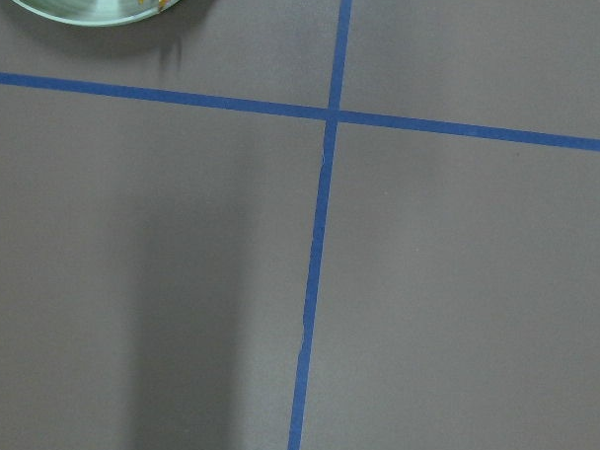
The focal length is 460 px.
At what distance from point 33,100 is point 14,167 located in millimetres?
61

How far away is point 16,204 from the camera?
39.6 centimetres

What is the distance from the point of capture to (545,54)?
1.331 feet

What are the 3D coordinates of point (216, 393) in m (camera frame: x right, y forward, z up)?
(-0.072, 0.394, -0.146)

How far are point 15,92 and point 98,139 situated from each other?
8.4 centimetres

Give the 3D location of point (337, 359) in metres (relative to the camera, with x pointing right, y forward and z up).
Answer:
(0.032, 0.397, -0.118)

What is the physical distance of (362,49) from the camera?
0.404 m

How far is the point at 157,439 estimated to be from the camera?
39.3 cm

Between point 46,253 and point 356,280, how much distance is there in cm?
27.1

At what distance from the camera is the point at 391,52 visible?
40.4cm

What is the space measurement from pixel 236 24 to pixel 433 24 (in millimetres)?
175

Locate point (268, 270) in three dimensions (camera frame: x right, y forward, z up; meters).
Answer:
(-0.027, 0.398, -0.040)

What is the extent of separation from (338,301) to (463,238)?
123 millimetres

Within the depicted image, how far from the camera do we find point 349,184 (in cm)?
40.1

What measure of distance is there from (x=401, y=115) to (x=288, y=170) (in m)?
0.111

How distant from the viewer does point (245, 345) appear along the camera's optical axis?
396 mm

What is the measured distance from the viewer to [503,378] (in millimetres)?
398

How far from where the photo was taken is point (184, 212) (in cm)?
39.8
